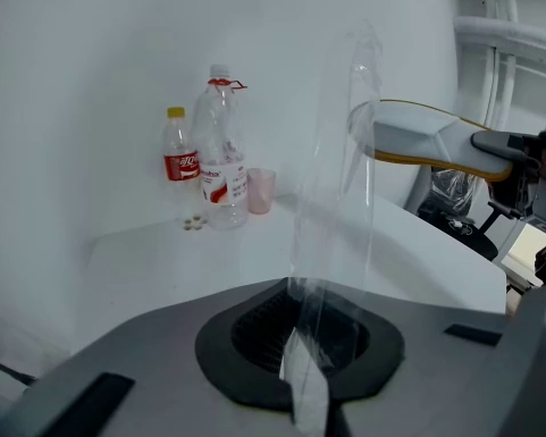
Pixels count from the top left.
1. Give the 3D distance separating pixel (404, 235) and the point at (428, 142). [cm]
Approximately 26.5 centimeters.
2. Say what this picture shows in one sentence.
The picture shows a gripper's view of a white table with bottles and a cup near the wall, with clear plastic in the foreground and a pale object held by a device on the right.
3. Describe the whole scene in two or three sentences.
A white table stands against a white wall, with a small bottle with a yellow cap, a larger clear bottle, a pinkish cup and a few small round items grouped on it. In the foreground is a grey and black gripper device with a strip of clear plastic in front of it. On the right, another device holds a pale object with a yellowish-brown edge, and a chair and white pipes are visible behind it.
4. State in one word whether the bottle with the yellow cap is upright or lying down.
Upright
